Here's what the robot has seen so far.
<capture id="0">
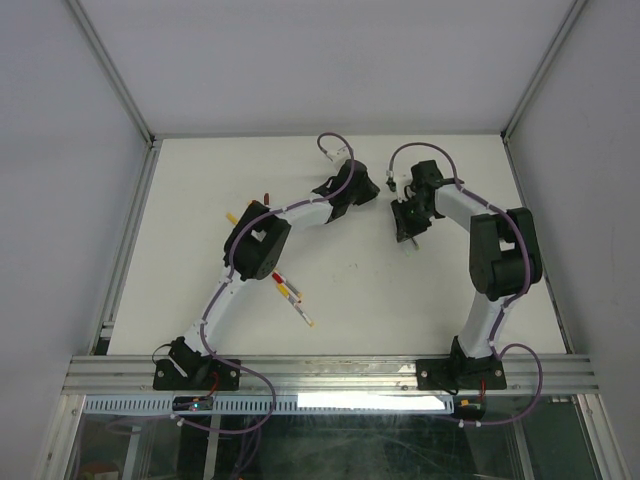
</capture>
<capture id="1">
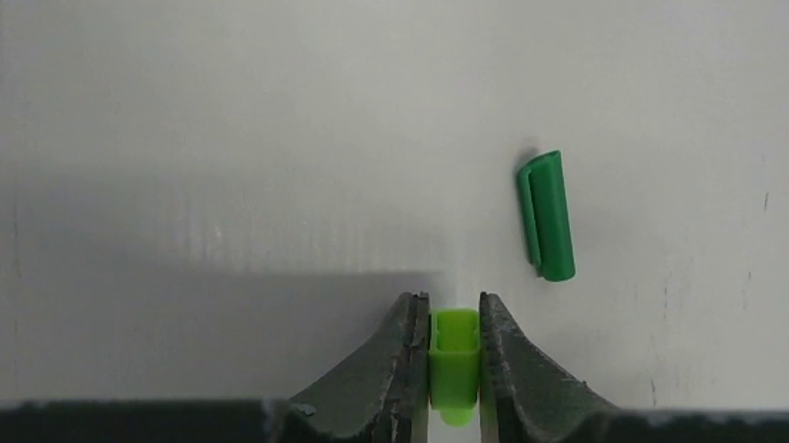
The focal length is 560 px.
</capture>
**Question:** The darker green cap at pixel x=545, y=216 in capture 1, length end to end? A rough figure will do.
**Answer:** Around 4 centimetres long.

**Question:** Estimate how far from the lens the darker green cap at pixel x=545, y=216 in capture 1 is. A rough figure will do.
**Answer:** Around 18 centimetres.

